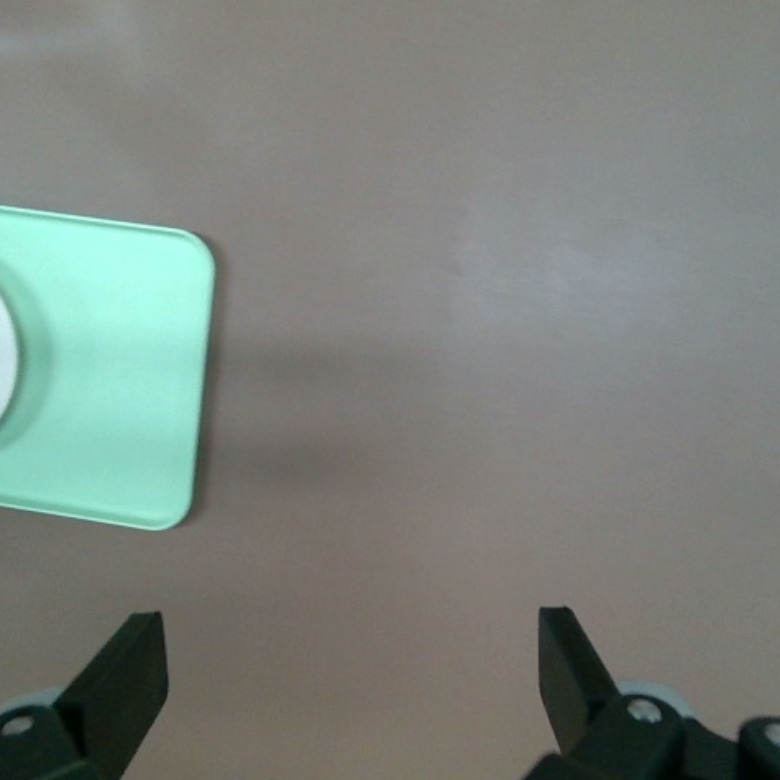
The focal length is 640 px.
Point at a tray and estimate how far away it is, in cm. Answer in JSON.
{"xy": [114, 370], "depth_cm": 55.9}
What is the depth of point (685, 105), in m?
0.503
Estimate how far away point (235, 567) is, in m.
0.576
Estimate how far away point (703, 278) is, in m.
0.518
